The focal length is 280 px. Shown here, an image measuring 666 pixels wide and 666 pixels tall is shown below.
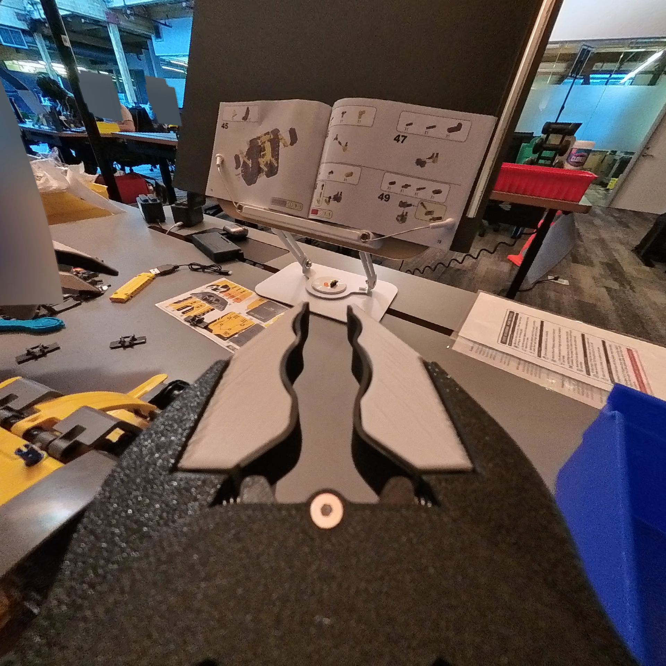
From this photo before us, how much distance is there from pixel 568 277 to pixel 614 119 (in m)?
4.161

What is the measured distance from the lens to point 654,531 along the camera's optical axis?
0.220 metres

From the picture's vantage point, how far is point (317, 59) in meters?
0.322

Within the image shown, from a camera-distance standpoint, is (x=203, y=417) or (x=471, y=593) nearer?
(x=471, y=593)

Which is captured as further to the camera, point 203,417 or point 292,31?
point 292,31

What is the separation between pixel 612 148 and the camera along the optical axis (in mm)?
4605

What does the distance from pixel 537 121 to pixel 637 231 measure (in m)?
2.278

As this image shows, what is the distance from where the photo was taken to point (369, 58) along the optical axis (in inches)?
11.76

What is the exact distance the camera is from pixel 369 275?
45.7 centimetres

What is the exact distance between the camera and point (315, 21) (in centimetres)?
31.7

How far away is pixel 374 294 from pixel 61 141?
4.342 metres

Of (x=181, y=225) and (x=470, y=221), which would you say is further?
(x=181, y=225)

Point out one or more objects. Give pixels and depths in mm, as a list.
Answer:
- printed sheet (558, 346): 418 mm
- open instruction booklet (342, 162): 315 mm

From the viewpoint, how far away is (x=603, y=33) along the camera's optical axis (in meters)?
3.952

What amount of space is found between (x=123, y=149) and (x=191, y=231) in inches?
129.45

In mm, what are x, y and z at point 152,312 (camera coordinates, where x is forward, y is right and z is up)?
(416, -268, 31)

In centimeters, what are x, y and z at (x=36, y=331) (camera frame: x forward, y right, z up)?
(35.7, -37.9, 0.2)

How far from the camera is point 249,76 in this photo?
0.364 meters
